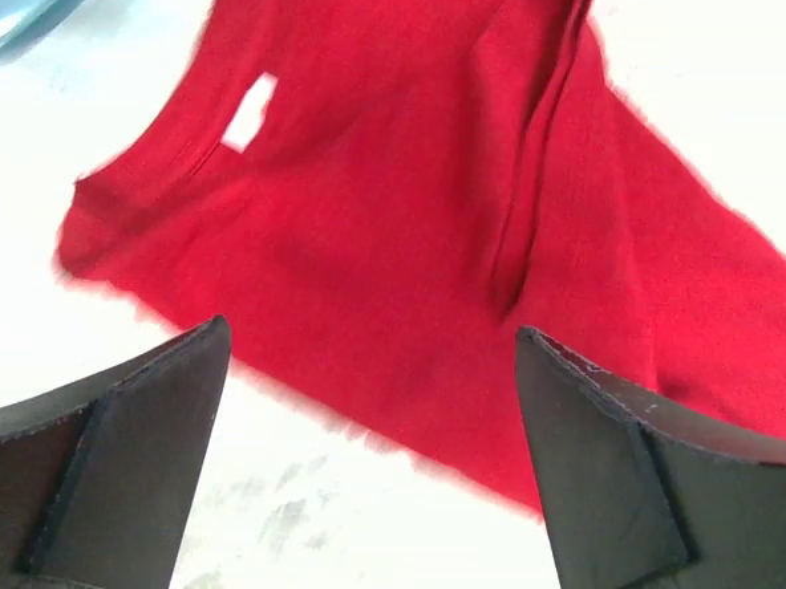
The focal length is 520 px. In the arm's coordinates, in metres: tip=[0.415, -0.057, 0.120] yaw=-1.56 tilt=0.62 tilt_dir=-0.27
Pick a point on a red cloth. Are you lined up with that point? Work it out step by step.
Red cloth: at (448, 185)
Where the gripper would land if lowered straight down: (338, 250)
Gap right in the image ~ 0.051 m
Gap up in the image ~ 0.030 m
Image right, in the arm's axes = (cos(yaw), sin(yaw)) = (cos(-1.56), sin(-1.56)) = (0.011, -1.000)
Image up, in the arm's axes = (-sin(yaw), cos(yaw)) = (1.000, 0.011)
Move = gap right * image right + gap up * image up = 0.051 * (0.011, -1.000) + 0.030 * (1.000, 0.011) = (0.031, -0.051) m
New position = tip + move = (0.415, -0.057) + (0.031, -0.051) = (0.446, -0.108) m
Length of the move = sqrt(0.031**2 + (-0.051)**2) = 0.060 m
Lined up (within 0.02 m)? 0.060 >= 0.02, so no
